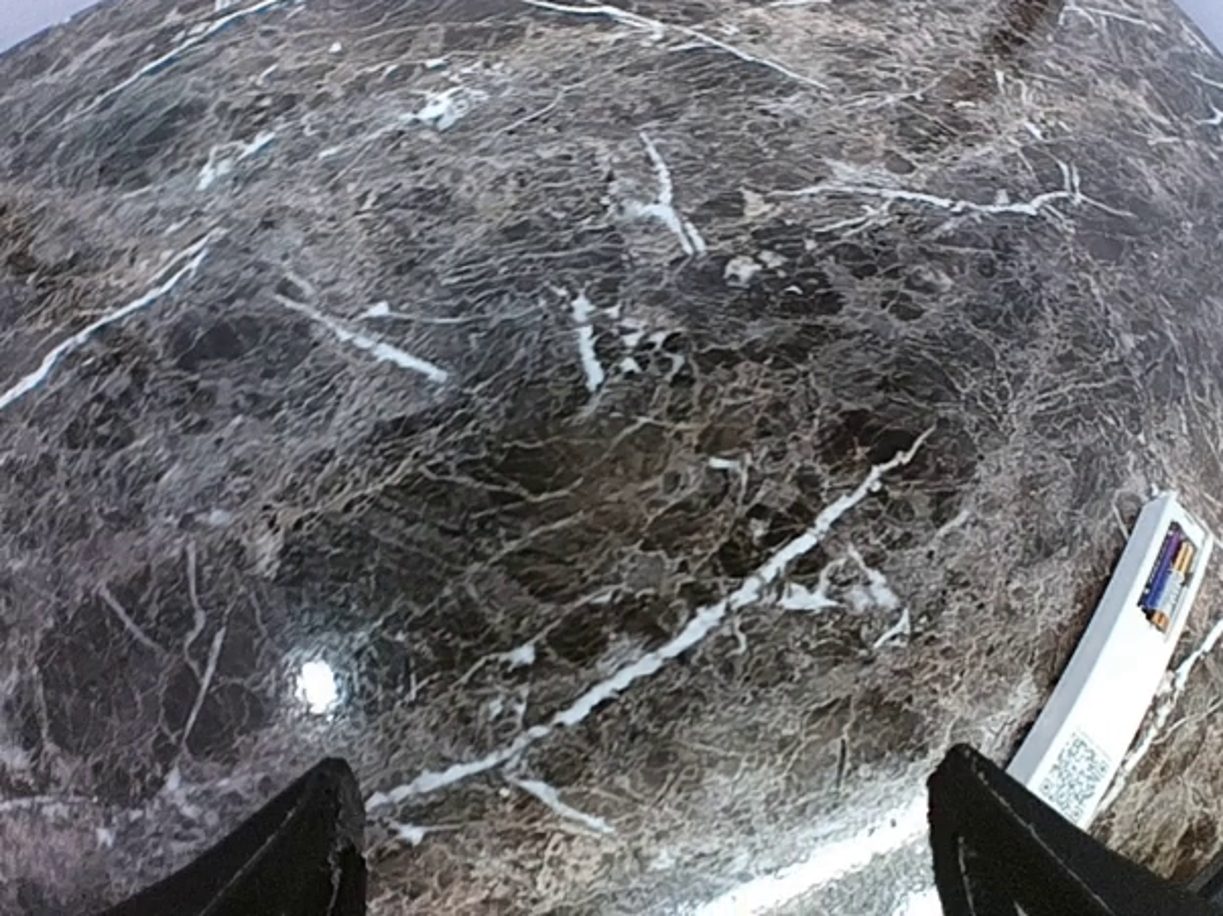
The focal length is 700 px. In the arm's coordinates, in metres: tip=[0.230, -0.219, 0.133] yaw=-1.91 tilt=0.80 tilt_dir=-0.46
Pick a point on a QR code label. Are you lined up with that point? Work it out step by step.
QR code label: pixel (1077, 782)
Spot straight below the gripper: (601, 744)
Error right in the image: about 0.166 m
Error up in the image: about -0.032 m
Image right, in the arm's axes = (cos(yaw), sin(yaw)) = (cos(-1.91), sin(-1.91)) = (-0.333, -0.943)
Image up, in the arm's axes = (-sin(yaw), cos(yaw)) = (0.943, -0.333)
Move = error right * image right + error up * image up = 0.166 * (-0.333, -0.943) + (-0.032) * (0.943, -0.333) = (-0.085, -0.146) m
New position = tip + move = (0.230, -0.219) + (-0.085, -0.146) = (0.145, -0.365) m
Distance to move = sqrt((-0.085)^2 + (-0.146)^2) = 0.169 m
Lined up (within 0.02 m)? 0.169 >= 0.02, so no
